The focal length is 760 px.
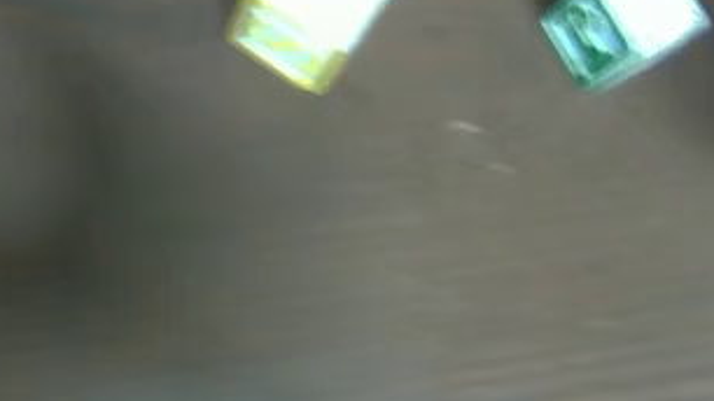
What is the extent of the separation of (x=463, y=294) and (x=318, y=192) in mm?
55

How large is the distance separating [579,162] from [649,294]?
0.163 feet

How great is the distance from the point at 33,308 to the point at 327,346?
0.278 ft

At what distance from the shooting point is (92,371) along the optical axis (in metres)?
0.20

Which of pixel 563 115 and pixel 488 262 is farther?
pixel 563 115

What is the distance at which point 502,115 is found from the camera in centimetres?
26.8

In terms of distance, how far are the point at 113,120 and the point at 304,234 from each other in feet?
0.22

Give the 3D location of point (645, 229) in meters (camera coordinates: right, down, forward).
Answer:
(0.096, 0.010, 0.274)

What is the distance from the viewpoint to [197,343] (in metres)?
0.21

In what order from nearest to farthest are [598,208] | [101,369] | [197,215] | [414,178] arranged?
[101,369]
[197,215]
[414,178]
[598,208]

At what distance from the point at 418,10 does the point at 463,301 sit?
0.10m

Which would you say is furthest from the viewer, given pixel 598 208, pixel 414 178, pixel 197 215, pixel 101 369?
pixel 598 208

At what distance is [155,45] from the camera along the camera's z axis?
232 millimetres

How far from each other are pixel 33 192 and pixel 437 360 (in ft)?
0.42

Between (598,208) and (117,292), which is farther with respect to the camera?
(598,208)

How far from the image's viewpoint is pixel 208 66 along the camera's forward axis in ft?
0.78

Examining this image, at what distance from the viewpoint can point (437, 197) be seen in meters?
0.25

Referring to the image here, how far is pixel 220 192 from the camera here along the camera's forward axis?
8.87 inches

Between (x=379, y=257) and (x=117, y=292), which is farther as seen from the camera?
(x=379, y=257)

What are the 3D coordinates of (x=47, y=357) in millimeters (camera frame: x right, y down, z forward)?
(-84, 43, 194)

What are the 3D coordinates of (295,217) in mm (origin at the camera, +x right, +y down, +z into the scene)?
(-20, 5, 231)

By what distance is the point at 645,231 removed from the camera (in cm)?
27.3

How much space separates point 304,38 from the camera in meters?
0.22
